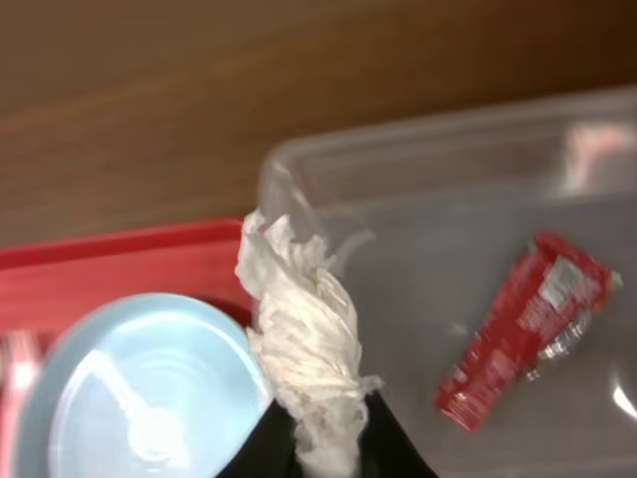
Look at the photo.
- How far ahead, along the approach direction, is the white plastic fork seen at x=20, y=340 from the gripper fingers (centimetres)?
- 18.8 centimetres
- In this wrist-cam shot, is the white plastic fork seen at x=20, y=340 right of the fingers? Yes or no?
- No
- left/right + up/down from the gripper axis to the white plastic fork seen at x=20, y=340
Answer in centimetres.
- 23.4 centimetres left, then 13.4 centimetres down
